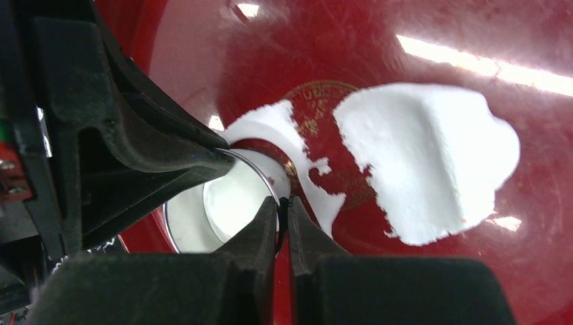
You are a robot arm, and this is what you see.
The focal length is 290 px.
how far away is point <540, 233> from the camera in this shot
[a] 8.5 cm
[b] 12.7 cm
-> b
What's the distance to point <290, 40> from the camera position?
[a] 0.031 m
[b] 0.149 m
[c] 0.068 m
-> b
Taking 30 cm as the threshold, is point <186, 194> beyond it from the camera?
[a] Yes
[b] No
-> b
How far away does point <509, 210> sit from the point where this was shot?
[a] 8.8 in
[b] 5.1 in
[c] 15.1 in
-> b
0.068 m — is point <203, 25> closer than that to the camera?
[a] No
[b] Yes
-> a
